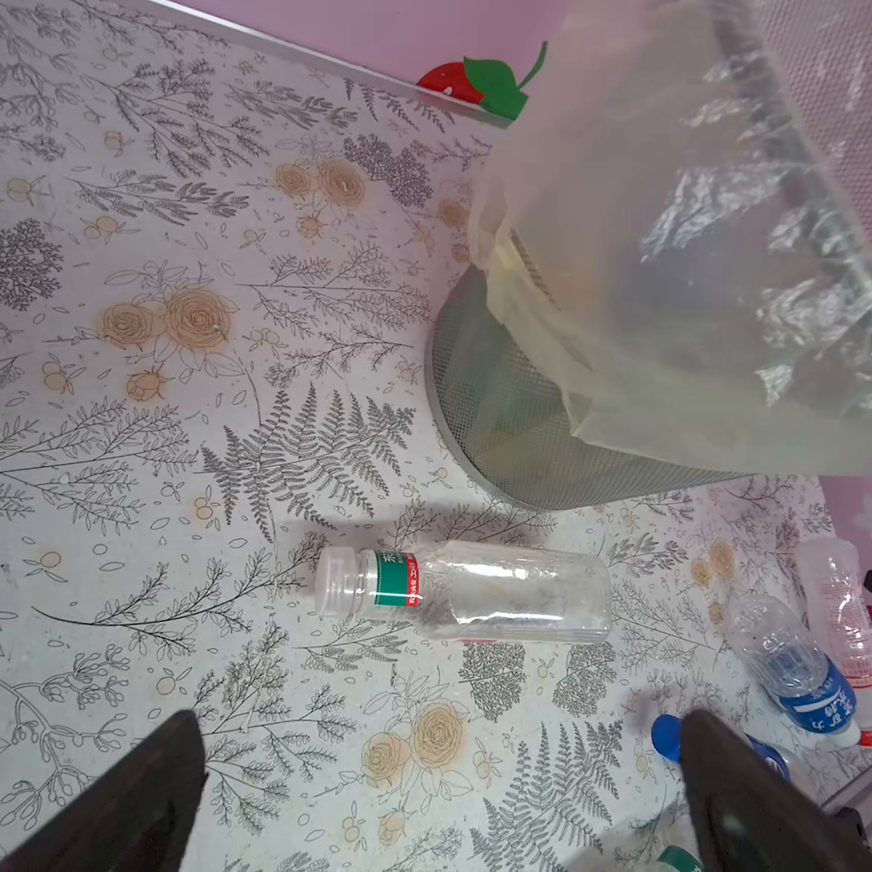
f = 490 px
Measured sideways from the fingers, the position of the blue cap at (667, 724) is one hundred seventy-two millimetres right.
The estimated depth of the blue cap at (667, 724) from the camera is three hundred eighty-five millimetres.
